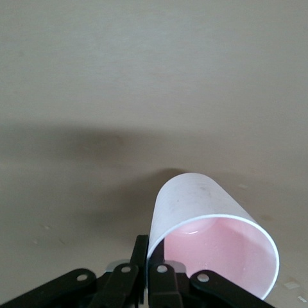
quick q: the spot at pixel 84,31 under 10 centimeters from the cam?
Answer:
No.
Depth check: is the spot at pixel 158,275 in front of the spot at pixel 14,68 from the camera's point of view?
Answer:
Yes.
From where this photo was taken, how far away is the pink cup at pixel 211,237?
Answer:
Around 19.8 centimeters.
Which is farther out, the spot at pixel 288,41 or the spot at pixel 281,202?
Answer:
The spot at pixel 281,202.
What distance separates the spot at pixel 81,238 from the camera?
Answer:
Around 24.7 centimeters.
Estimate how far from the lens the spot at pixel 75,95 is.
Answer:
Around 21.7 centimeters.
